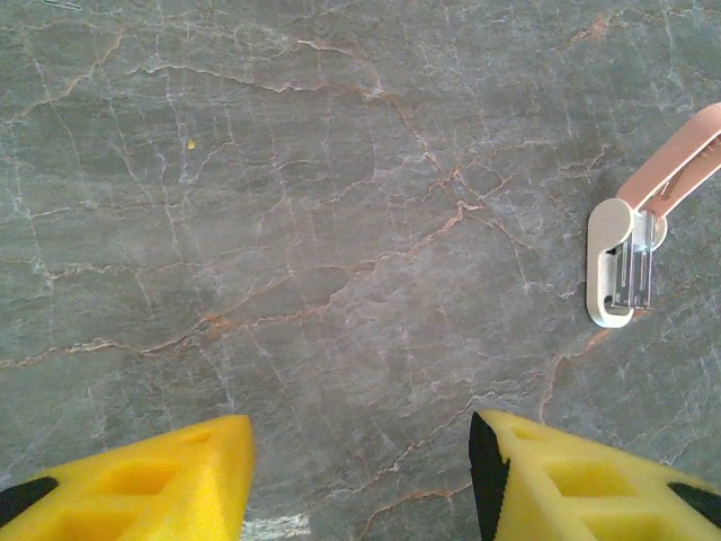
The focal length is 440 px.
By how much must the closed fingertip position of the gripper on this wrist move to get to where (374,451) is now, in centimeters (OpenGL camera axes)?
(0.7, -4.2, -9.4)

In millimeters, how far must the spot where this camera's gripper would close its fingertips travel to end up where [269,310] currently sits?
92

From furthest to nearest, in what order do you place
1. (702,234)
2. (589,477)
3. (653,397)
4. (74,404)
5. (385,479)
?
(702,234) > (653,397) > (385,479) > (74,404) > (589,477)

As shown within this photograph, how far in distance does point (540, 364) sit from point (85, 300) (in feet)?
0.667

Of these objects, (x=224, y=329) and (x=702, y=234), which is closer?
(x=224, y=329)

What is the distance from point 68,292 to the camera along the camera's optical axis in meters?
0.153

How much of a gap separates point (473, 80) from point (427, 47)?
29 millimetres

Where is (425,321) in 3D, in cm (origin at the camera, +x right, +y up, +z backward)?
(3.2, -2.3, -20.1)

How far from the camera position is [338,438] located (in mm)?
182

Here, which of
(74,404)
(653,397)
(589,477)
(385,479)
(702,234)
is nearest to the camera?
(589,477)

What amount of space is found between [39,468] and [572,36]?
0.320 meters

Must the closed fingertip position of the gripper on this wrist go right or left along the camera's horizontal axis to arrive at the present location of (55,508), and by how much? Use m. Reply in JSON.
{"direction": "left", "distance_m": 0.041}

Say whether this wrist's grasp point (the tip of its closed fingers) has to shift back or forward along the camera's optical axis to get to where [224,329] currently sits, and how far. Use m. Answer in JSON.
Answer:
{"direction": "forward", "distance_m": 0.077}

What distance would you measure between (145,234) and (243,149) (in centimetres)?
5.1

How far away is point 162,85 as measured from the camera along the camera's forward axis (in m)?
0.169

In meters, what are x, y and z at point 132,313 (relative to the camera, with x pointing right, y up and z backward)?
(-0.080, -0.015, -0.159)

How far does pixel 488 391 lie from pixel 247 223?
135 mm

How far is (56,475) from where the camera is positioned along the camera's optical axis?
0.067m

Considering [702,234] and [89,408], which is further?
[702,234]

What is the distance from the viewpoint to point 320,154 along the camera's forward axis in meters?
0.190

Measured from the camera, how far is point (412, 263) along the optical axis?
0.660ft

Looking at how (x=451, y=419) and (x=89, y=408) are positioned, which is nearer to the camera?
(x=89, y=408)

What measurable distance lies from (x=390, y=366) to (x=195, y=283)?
0.088 meters

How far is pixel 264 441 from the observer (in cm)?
17.2

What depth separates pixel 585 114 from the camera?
0.816ft

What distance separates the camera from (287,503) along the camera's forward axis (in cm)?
17.3

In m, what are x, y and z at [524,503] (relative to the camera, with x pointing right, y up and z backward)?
(0.025, -0.034, -0.064)
